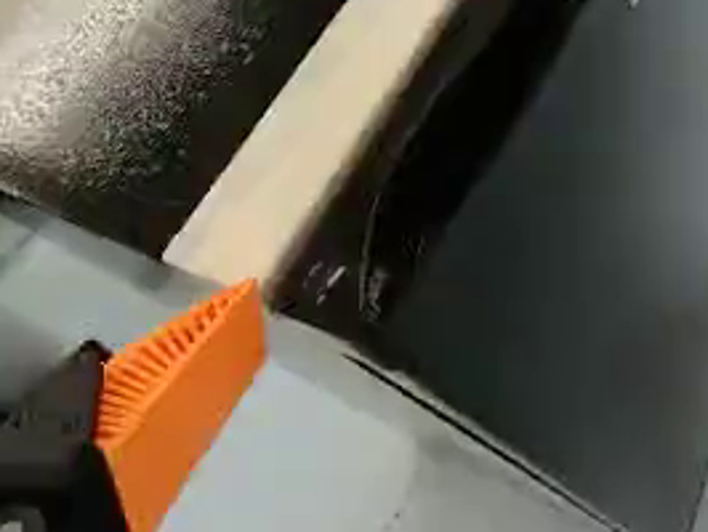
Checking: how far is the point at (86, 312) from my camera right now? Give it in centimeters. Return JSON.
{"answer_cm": 154.2}
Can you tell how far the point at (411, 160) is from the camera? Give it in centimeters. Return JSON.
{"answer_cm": 21.1}
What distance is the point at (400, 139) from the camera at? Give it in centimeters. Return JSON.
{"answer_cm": 21.5}
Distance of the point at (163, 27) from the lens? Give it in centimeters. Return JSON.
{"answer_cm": 33.3}
